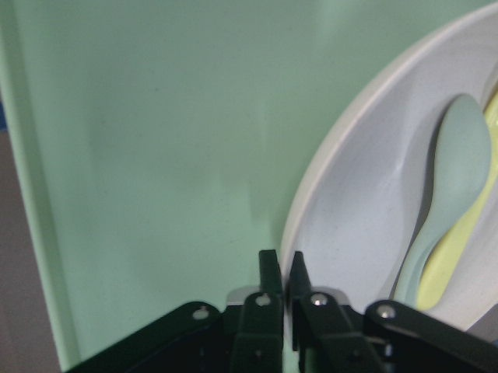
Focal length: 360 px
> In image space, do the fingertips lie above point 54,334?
yes
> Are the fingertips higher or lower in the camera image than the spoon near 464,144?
lower
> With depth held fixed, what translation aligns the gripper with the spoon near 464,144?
right 8.6 cm, then up 5.4 cm
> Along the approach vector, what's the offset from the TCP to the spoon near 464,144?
2.5 cm
